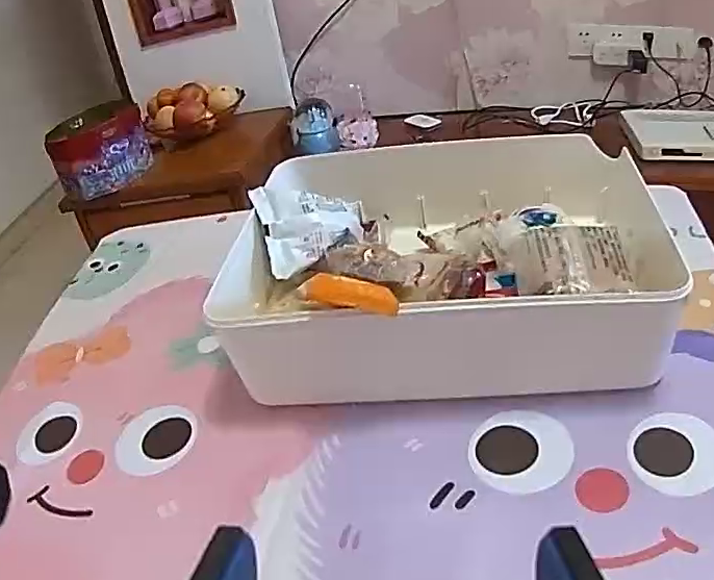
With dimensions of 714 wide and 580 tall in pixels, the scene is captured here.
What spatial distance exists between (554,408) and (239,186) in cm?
104.8

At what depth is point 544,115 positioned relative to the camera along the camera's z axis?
61.27 inches

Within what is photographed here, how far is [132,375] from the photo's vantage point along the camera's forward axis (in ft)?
1.691

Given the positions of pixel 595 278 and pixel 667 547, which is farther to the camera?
pixel 595 278

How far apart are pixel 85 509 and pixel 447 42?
1469 millimetres

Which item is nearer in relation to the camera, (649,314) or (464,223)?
(649,314)

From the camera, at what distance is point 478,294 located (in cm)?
45.0

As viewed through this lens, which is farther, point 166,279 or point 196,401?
point 166,279

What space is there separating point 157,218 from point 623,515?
1271 millimetres

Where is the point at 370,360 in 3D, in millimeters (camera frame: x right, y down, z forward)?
(8, 45, 402)

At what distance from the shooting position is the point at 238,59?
1.576m

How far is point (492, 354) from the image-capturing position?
0.387 m

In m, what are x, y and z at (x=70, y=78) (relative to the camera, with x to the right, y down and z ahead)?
(-1.410, -1.075, 2.806)

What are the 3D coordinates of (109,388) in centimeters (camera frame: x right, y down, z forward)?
(-21.1, 7.9, 50.8)

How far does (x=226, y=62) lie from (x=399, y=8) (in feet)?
1.524

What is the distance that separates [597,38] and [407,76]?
20.14 inches

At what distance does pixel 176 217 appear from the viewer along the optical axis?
54.74 inches

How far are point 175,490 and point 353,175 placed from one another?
1.068 ft

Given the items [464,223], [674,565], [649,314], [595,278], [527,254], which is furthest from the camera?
[464,223]

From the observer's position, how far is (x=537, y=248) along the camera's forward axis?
440mm

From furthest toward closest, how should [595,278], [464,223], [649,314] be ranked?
1. [464,223]
2. [595,278]
3. [649,314]

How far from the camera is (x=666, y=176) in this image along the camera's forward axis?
1.249 meters

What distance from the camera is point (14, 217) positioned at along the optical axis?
2.497 meters
